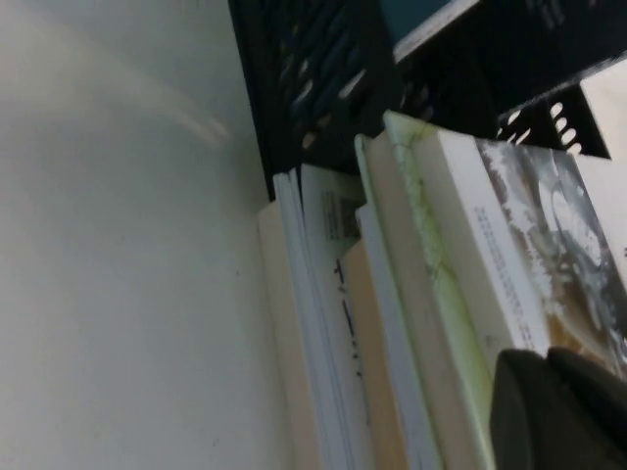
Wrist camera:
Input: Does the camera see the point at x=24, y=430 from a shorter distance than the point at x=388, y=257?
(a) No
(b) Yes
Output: b
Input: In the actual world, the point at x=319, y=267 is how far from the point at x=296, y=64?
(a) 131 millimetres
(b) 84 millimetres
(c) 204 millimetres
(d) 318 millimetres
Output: a
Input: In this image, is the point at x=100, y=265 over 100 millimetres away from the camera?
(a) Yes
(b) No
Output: a
